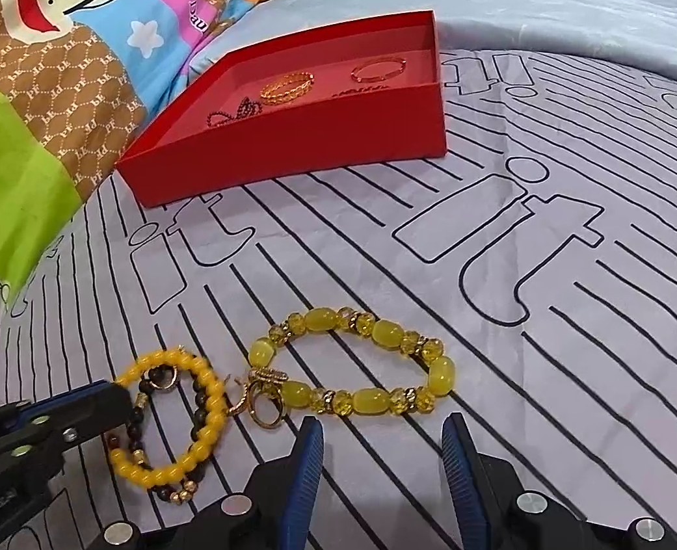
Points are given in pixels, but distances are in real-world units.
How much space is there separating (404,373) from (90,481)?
0.166 metres

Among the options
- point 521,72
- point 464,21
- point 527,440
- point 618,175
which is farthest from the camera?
point 464,21

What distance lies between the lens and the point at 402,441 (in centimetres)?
13.4

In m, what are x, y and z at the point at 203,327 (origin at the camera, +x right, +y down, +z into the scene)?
(-0.070, 0.025, 0.199)

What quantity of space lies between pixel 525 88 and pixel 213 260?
273mm

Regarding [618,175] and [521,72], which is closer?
[618,175]

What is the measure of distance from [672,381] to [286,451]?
0.156 m

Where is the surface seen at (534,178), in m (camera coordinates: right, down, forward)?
(0.109, -0.058, 0.205)

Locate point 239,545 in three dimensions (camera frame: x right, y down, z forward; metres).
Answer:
(-0.022, 0.053, 0.066)

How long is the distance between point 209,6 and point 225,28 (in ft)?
0.187

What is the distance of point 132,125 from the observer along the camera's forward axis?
437 millimetres

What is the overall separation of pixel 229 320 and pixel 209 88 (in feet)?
1.028

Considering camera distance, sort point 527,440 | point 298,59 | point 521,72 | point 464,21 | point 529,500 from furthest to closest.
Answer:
point 298,59 → point 464,21 → point 521,72 → point 527,440 → point 529,500

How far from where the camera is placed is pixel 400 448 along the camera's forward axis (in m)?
0.133

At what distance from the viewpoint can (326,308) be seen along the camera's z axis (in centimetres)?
17.7

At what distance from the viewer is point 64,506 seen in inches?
5.89

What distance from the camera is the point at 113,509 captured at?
0.144 metres

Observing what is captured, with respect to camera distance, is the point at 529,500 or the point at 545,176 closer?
the point at 529,500

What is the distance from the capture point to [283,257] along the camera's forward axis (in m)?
0.214

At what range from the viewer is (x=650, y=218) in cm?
16.6

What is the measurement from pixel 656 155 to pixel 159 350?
0.319 metres

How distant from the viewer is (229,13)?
64.4cm

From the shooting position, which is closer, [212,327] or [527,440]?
[527,440]
